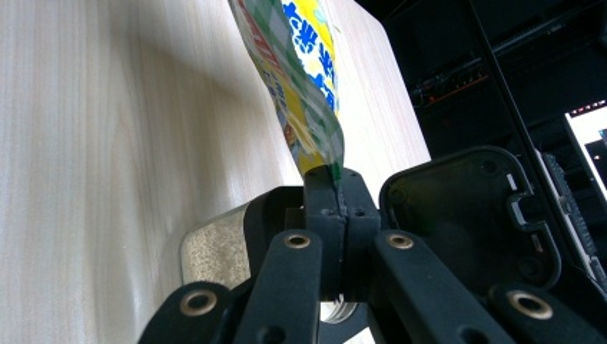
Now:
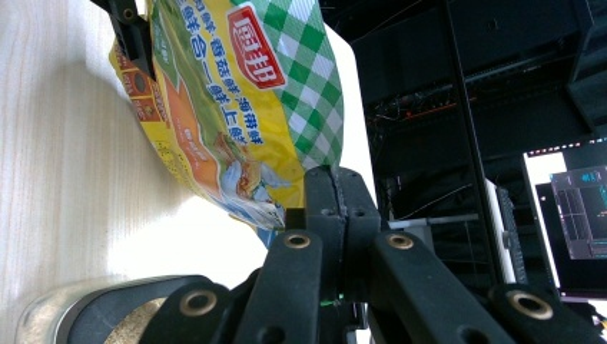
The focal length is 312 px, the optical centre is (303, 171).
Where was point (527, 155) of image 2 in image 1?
[570, 115]
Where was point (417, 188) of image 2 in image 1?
hidden
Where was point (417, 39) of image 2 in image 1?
[431, 20]
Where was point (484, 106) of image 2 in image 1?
[511, 77]
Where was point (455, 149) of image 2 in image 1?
[489, 124]
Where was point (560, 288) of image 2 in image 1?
out of view
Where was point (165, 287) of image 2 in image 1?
hidden
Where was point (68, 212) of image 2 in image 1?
[193, 160]
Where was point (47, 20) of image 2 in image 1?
out of view
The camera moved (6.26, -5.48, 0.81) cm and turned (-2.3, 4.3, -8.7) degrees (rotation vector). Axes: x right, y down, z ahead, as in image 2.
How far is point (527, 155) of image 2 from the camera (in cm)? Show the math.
Match in image 1: (570, 115)
Lens distortion: small
With the camera's turn undone = (570, 115) rotated by (2.3, -4.3, 8.7) degrees = (539, 143)
Disparity in x = 539 - 527 = 12 px
Pixels from centre = 539 - 303 = 236 px
Depth = (focal length · move right - pixels from centre · move ahead) / disparity = (312 · 6.26 - 236 · 0.81) / 12 = (1953.12 - 191.16) / 12 = 1761.96 / 12 = 146.8 cm
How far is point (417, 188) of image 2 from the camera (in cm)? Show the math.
Match in image 1: hidden, so can't triangulate
Estimated depth ≈ 201.8 cm
